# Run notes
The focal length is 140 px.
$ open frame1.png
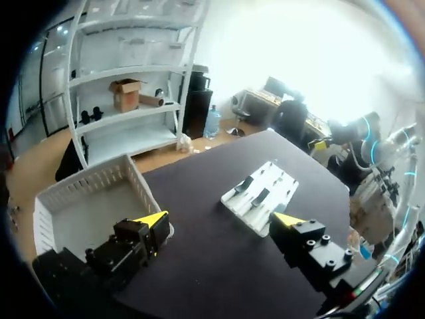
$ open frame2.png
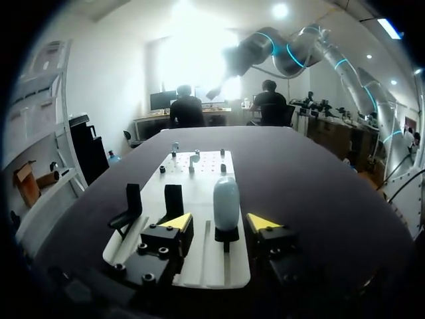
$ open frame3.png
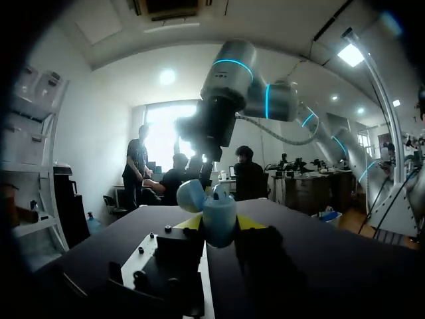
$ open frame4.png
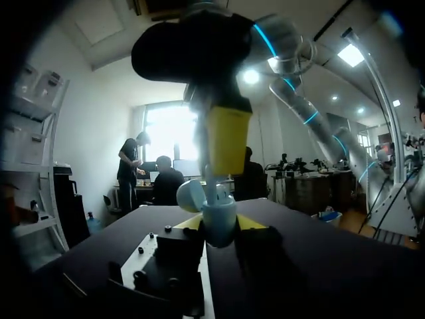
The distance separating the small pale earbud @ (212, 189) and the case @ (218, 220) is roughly 0.9 inches.
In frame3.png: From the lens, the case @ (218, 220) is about 3.8 inches away.
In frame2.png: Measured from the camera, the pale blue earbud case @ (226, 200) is 4.6 inches away.
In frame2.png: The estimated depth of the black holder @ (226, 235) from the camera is 4.3 inches.
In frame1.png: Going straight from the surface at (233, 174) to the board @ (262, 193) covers 4.9 inches.
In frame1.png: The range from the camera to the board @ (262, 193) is 14.4 inches.
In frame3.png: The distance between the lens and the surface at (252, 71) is 9.6 inches.
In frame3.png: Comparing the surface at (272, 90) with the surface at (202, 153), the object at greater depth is the surface at (272, 90).
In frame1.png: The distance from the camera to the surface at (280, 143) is 29.2 inches.
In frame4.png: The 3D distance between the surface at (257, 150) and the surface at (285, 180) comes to 47.6 inches.
